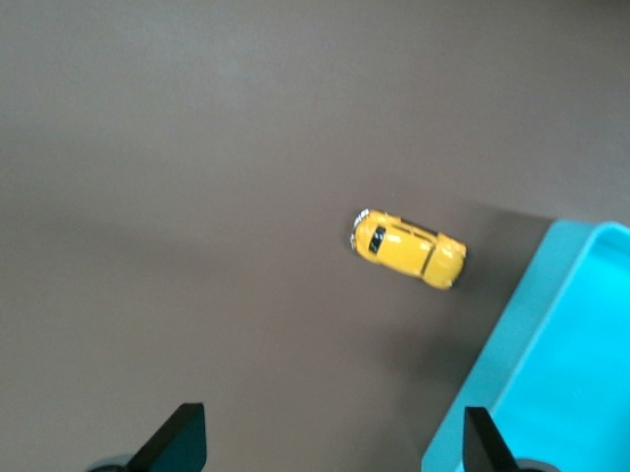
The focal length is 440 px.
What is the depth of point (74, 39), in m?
0.40
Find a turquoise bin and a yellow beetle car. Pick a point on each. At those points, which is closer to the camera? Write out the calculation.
Turquoise bin: pixel (598, 374), depth ≈ 45.3 cm
Yellow beetle car: pixel (385, 239), depth ≈ 39.8 cm
Compare the depths: 39.8 < 45.3
Answer: yellow beetle car
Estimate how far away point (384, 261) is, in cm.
40.6
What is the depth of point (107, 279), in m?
0.45
